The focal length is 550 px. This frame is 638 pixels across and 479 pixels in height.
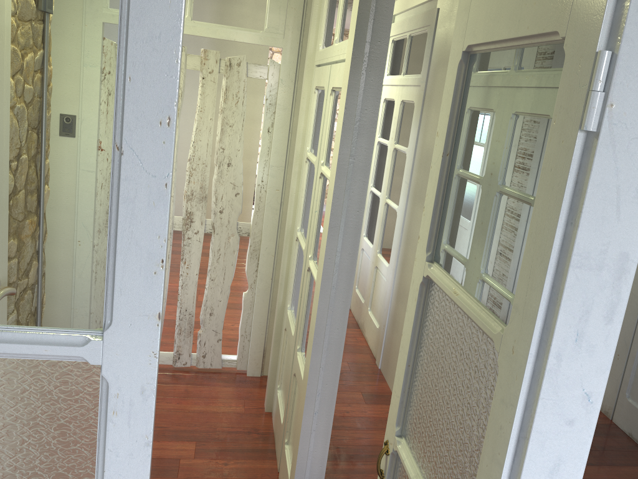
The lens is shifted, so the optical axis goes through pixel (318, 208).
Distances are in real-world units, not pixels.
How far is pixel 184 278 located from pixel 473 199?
9.41 feet

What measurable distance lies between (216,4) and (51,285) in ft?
21.2

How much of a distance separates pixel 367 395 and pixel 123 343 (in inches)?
130

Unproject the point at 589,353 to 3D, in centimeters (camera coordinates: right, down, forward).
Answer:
(38, 20, 77)

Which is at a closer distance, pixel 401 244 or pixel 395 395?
pixel 395 395

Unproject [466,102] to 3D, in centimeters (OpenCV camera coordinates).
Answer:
(30, -21, 112)

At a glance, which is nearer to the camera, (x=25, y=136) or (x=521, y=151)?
(x=25, y=136)

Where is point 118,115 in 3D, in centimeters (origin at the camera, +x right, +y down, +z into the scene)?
(-23, -11, 63)

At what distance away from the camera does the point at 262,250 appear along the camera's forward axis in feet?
11.8

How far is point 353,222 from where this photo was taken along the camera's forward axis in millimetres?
1942

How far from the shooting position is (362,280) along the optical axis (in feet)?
16.2

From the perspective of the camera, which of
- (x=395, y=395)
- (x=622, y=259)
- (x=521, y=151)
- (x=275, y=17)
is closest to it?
(x=622, y=259)

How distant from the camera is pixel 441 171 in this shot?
3.88ft

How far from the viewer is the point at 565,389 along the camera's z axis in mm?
779

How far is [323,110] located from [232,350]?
229 cm

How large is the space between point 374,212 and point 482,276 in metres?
4.10

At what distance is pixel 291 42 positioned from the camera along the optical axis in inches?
131

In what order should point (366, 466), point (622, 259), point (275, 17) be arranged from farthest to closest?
point (275, 17)
point (366, 466)
point (622, 259)

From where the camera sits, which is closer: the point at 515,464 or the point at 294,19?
the point at 515,464

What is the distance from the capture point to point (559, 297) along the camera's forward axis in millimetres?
753

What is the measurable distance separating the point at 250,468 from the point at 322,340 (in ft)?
4.17

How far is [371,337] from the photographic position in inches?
174

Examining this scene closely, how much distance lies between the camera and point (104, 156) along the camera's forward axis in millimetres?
644
